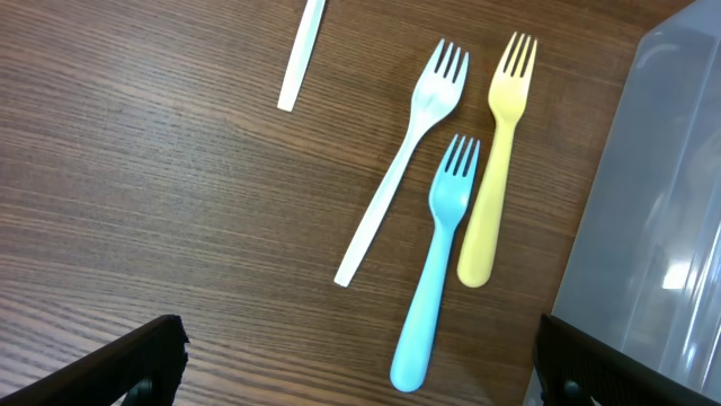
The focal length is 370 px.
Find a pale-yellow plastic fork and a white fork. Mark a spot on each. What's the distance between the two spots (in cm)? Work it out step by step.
Pale-yellow plastic fork: pixel (512, 78), depth: about 23.3 cm
White fork: pixel (439, 86), depth: about 22.0 cm
Difference across the image: about 5.0 cm
Depth difference = 23.3 - 22.0 = 1.3 cm
Total distance = sqrt(difference across the image^2 + depth difference^2) = sqrt(5.0^2 + 1.3^2) = 5.2 cm
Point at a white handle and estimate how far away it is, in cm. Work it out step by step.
Position in the image: (379, 204)
Edge pixels: (339, 284), (414, 134)
Size in pixels = sqrt((414 - 339)^2 + (284 - 134)^2) = 168 px
Real size: about 10.3 cm
Distance from the camera = focal length * real size / size in pixels = 370 * 10.3 / 168 = 22.7 cm
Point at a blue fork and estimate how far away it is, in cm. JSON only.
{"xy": [452, 186], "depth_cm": 22.8}
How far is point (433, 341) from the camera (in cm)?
23.0
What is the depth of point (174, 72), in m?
0.214
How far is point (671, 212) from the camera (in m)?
0.243
